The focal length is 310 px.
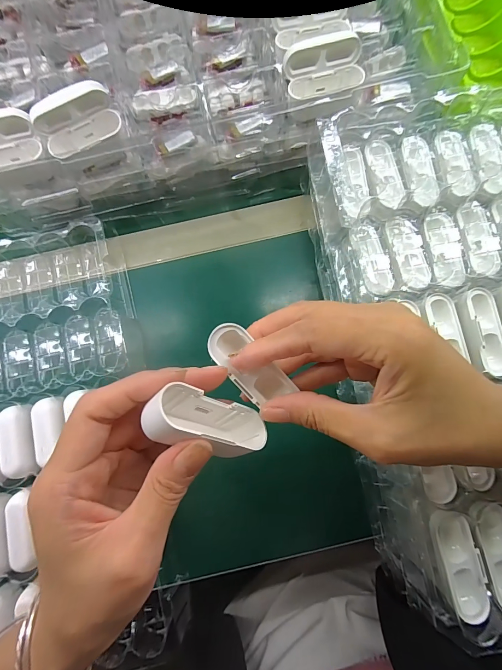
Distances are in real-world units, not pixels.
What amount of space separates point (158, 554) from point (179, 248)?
276mm

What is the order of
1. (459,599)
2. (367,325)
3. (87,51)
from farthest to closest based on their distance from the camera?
(87,51)
(459,599)
(367,325)

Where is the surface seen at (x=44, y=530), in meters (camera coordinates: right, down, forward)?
(-0.089, 0.084, 0.135)

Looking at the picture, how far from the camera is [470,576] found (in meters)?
0.211

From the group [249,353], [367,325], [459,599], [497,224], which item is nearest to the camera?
[367,325]

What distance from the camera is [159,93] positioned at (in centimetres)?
30.6

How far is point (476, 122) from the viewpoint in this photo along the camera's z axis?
0.917 feet

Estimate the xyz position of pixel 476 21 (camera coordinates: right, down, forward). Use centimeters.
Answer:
(26.2, -36.4, 36.3)

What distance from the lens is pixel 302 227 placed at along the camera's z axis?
0.336m

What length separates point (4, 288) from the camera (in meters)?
0.322

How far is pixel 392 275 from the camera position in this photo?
25.8 cm

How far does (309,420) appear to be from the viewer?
158 millimetres

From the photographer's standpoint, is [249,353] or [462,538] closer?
[249,353]

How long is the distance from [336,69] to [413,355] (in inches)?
10.95

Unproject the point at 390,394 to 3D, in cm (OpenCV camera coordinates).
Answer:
(6.3, 2.7, 14.1)

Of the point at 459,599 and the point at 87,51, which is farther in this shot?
the point at 87,51

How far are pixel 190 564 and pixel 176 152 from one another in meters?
0.383

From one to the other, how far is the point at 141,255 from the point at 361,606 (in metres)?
0.415

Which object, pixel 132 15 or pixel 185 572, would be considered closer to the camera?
pixel 185 572

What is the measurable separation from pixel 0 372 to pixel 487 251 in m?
0.461

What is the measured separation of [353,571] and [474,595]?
0.156 m

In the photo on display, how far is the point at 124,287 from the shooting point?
1.058 ft

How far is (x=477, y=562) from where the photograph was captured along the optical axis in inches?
8.16
